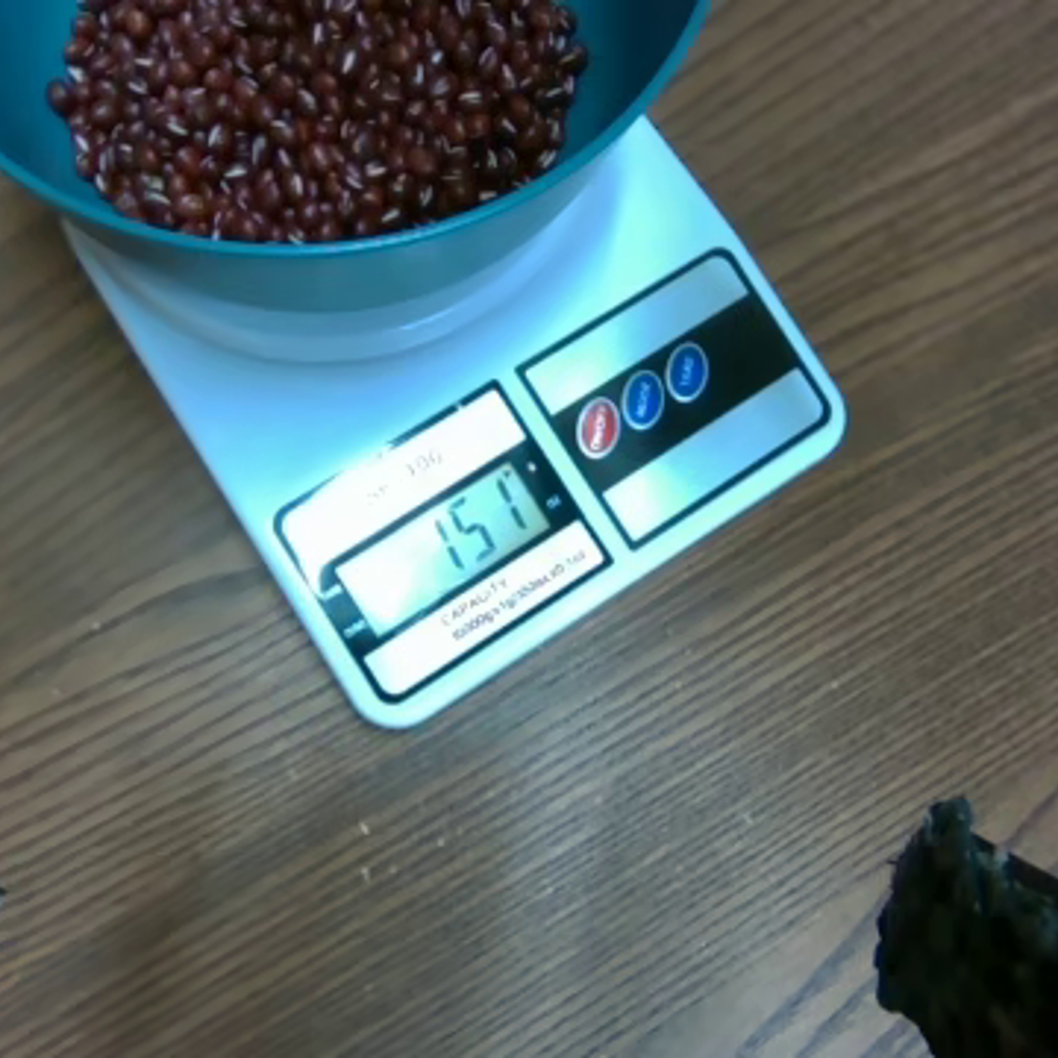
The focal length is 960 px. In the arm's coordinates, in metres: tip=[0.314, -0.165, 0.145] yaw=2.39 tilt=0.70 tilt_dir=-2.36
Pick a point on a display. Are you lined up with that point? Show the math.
Display: at (483, 524)
Where the gripper would land if lowered vertically: (433, 810)
Gap right in the picture ≈ 0.012 m
Gap up in the picture ≈ 0.070 m
Picture right, in the arm's axes = (cos(yaw), sin(yaw)) = (cos(2.39), sin(2.39)) = (-0.731, 0.683)
Picture up, in the arm's axes = (-sin(yaw), cos(yaw)) = (-0.683, -0.731)
Move = gap right * picture right + gap up * picture up = 0.012 * (-0.731, 0.683) + 0.070 * (-0.683, -0.731) = (-0.057, -0.043) m
Goal = tip + move = (0.314, -0.165) + (-0.057, -0.043) = (0.257, -0.208) m
Length of the move = sqrt((-0.057)^2 + (-0.043)^2) = 0.071 m
Lined up (within 0.02 m)? 0.071 >= 0.02, so no
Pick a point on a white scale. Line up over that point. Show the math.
White scale: at (489, 442)
Where the gripper would land if lowered vertically: (433, 810)
Gap right in the picture ≈ 0.012 m
Gap up in the picture ≈ 0.091 m
Picture right, in the arm's axes = (cos(yaw), sin(yaw)) = (cos(2.39), sin(2.39)) = (-0.731, 0.683)
Picture up, in the arm's axes = (-sin(yaw), cos(yaw)) = (-0.683, -0.731)
Move = gap right * picture right + gap up * picture up = 0.012 * (-0.731, 0.683) + 0.091 * (-0.683, -0.731) = (-0.071, -0.058) m
Goal = tip + move = (0.314, -0.165) + (-0.071, -0.058) = (0.243, -0.223) m
Length of the move = sqrt((-0.071)^2 + (-0.058)^2) = 0.092 m
Lined up before moving (within 0.02 m)? 0.092 >= 0.02, so no
